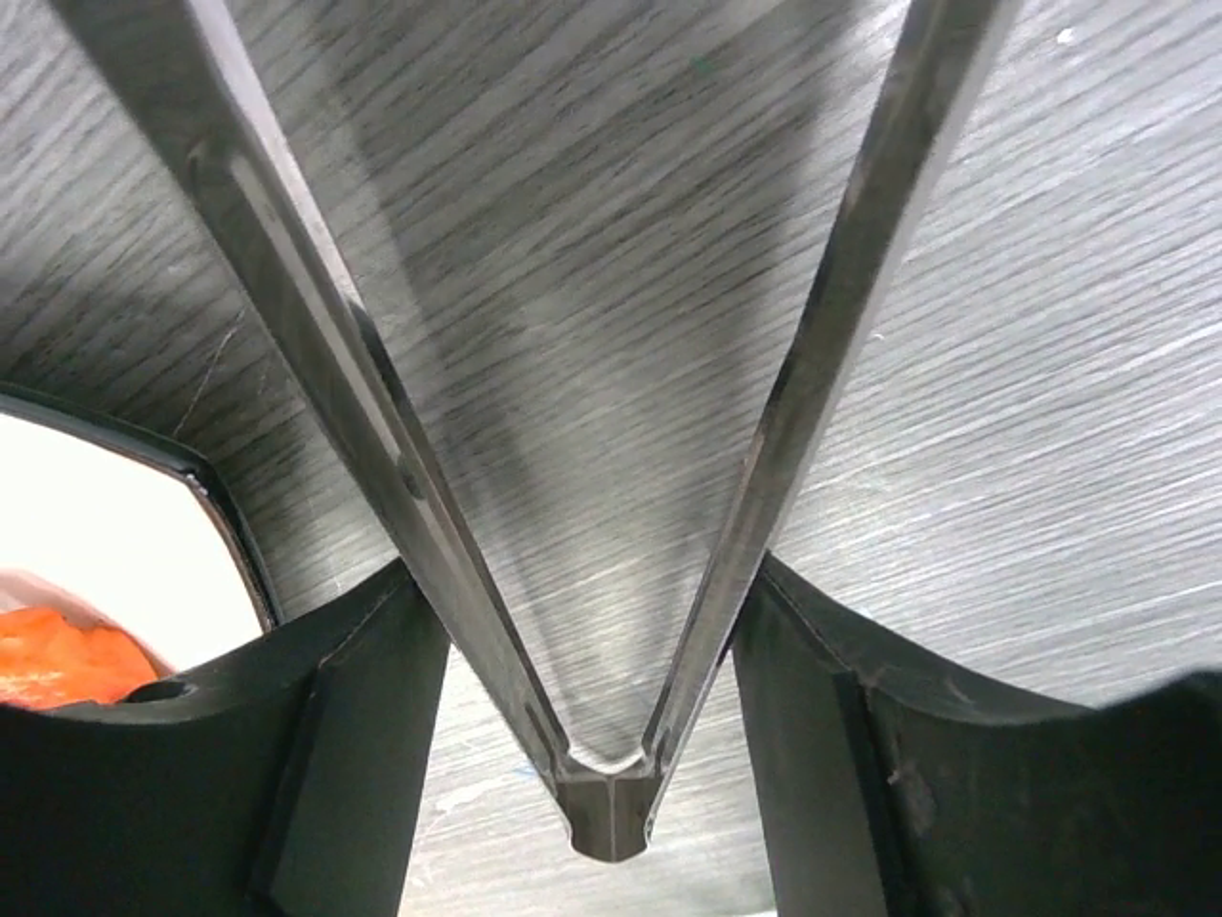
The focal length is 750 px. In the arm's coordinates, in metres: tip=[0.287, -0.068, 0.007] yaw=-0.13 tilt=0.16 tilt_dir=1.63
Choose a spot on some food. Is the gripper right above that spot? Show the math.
Food: at (58, 663)
Where the gripper would land: (589, 557)
Gap right in the image ≈ -0.099 m
Gap up in the image ≈ -0.008 m
Image right, in the arm's axes = (cos(yaw), sin(yaw)) = (cos(-0.13), sin(-0.13)) = (0.992, -0.130)
Image up, in the arm's axes = (-sin(yaw), cos(yaw)) = (0.130, 0.992)
Move = gap right × image right + gap up × image up = -0.099 × (0.992, -0.130) + (-0.008) × (0.130, 0.992) = (-0.099, 0.005) m
Target = tip + move = (0.287, -0.068) + (-0.099, 0.005) = (0.188, -0.063) m
Distance to move = √((-0.099)² + 0.005²) = 0.099 m
Lined up (within 0.02 m)? 0.099 ≥ 0.02, so no
